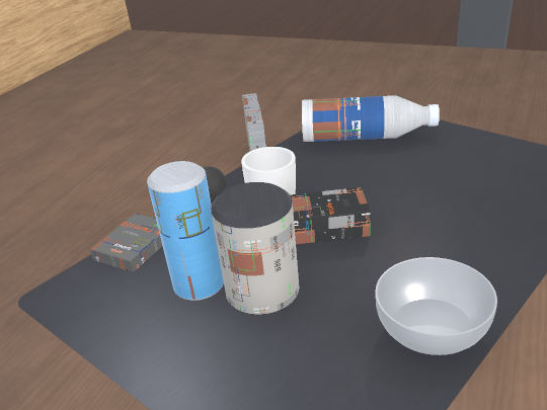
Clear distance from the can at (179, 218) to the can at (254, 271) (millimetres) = 5
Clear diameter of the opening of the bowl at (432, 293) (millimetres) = 99
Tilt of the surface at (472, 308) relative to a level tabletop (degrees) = 51
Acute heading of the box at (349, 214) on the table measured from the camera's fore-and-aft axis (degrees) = 89
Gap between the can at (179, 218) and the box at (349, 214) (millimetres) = 63
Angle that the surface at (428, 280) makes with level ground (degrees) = 64
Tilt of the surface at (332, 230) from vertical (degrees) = 0
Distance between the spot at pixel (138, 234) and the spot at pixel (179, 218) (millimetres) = 156
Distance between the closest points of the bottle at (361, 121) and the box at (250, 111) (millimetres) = 56
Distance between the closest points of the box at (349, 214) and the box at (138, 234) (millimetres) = 104
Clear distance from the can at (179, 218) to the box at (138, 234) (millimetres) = 54
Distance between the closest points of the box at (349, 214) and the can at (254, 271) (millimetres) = 38
